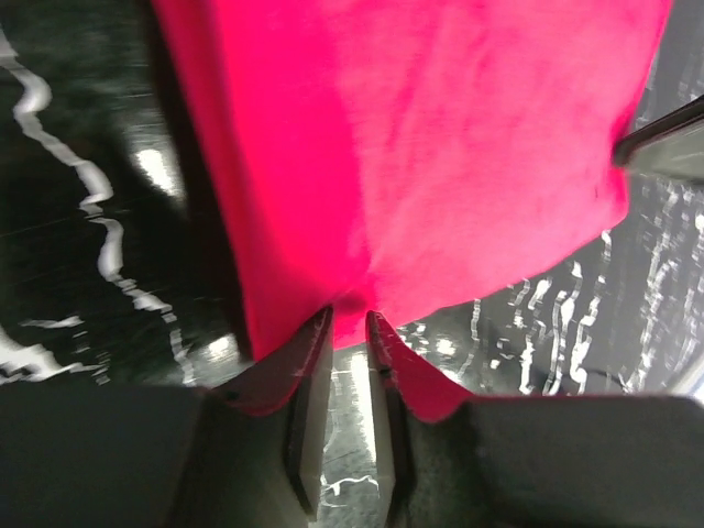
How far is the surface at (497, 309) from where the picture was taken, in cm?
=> Somewhere near 24.2 centimetres.
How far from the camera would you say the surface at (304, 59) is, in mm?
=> It's roughly 125 millimetres from the lens.
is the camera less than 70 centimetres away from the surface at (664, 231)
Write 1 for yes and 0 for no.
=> 1
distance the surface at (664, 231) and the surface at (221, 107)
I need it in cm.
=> ~40.0 centimetres
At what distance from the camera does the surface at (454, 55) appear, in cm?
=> Roughly 15.3 centimetres.
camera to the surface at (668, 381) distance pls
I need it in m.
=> Roughly 0.543 metres.
